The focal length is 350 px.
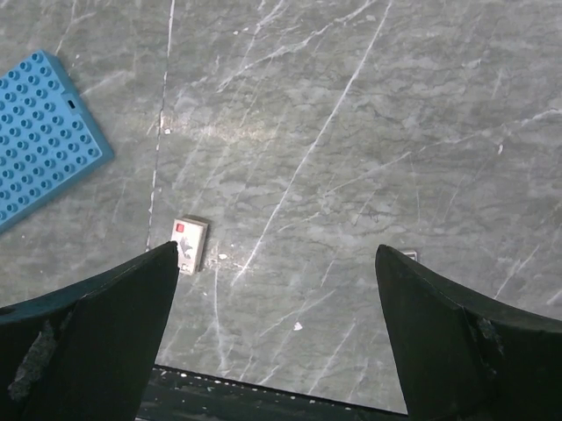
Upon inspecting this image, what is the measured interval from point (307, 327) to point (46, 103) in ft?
1.16

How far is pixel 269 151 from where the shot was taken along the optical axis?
34.9cm

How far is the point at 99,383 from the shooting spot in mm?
89

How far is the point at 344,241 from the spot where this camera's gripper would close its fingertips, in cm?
20.8

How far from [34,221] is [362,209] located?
1.184 ft

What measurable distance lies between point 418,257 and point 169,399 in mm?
310

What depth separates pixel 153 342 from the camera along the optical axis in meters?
0.12

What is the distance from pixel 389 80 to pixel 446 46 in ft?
0.20

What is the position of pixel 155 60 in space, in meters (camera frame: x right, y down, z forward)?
(-0.136, -0.153, 0.355)

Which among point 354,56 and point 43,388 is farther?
point 354,56

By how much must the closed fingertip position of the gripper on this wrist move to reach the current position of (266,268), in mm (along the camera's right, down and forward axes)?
(-16, 44, 209)

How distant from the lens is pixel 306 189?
0.35 m

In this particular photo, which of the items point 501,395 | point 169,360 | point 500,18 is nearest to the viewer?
point 501,395

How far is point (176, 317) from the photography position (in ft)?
1.23

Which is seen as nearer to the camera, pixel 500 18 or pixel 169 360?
pixel 500 18

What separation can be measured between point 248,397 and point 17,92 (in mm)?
403

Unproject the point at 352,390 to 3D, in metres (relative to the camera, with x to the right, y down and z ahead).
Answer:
(0.068, 0.190, 0.357)

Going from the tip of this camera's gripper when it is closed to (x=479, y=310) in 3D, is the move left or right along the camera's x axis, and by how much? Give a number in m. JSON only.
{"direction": "right", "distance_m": 0.049}

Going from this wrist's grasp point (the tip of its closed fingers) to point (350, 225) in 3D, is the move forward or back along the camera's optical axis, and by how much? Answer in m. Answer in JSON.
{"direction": "forward", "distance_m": 0.196}

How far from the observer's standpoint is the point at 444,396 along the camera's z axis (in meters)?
0.08

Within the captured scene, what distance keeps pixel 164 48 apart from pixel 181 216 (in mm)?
174

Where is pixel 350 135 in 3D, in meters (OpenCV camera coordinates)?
(0.062, -0.072, 0.338)

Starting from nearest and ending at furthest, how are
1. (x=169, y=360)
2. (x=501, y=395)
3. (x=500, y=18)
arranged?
1. (x=501, y=395)
2. (x=500, y=18)
3. (x=169, y=360)

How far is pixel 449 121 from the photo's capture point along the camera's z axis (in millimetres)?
327

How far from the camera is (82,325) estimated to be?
8.2cm

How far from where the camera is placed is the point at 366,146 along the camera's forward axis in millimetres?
337

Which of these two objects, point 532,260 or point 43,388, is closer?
point 43,388
